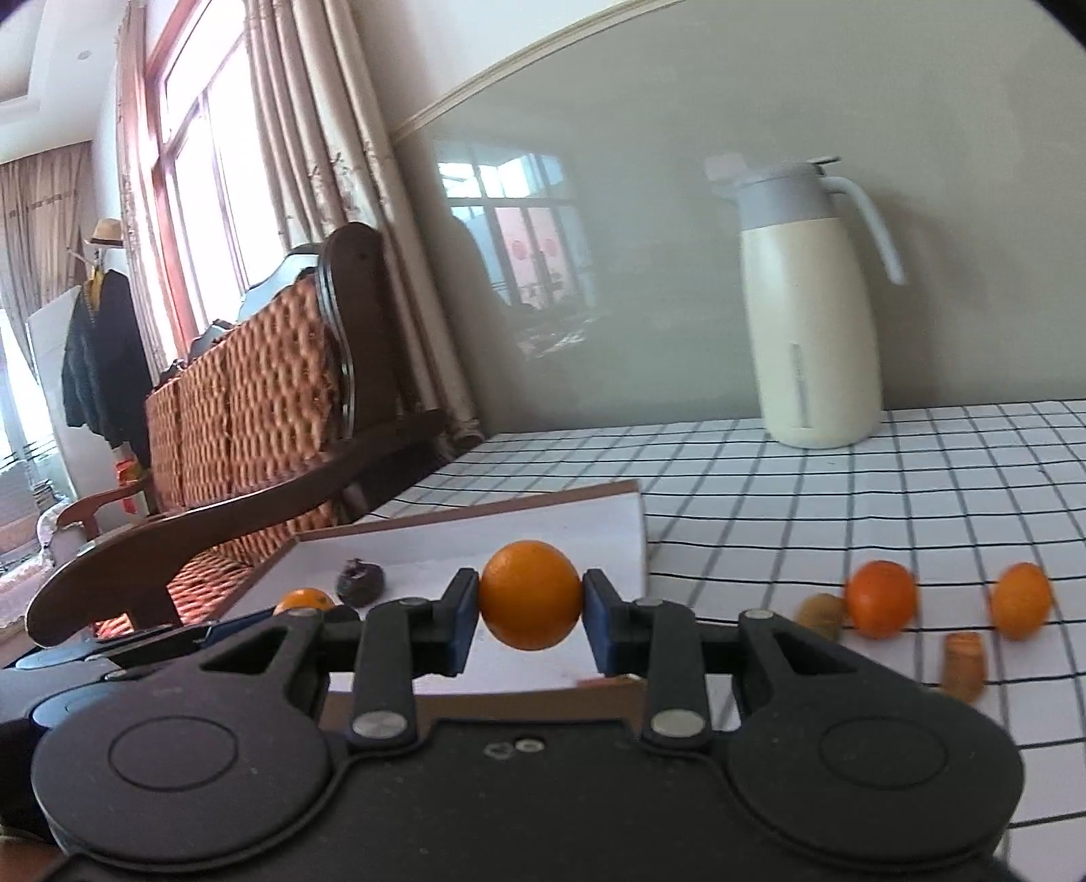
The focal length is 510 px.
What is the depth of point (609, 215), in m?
0.602
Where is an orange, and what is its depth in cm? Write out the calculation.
Pixel: (529, 586)
Edge pixels: (530, 540), (530, 650)
Size in pixels = 650 - 540 = 110 px
Real size ≈ 2.9 cm
Distance from the camera = focal length * real size / size in pixels = 510 * 2.9 / 110 = 13.4 cm
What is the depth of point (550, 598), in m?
0.123
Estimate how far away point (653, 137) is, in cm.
52.3
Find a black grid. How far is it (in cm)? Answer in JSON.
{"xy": [956, 494], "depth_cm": 28.7}
